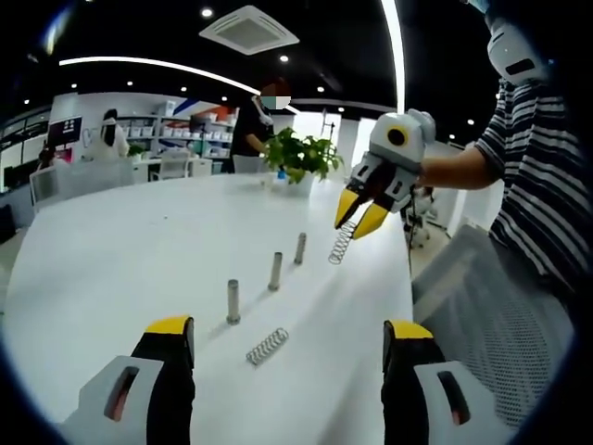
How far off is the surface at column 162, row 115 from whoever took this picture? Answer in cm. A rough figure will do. 354 cm
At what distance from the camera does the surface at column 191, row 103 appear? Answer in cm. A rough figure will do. 397 cm
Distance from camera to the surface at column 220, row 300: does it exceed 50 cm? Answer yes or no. No
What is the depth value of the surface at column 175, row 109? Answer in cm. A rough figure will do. 375 cm
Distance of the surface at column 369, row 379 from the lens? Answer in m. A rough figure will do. 0.15 m
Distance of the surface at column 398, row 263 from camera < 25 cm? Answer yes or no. No
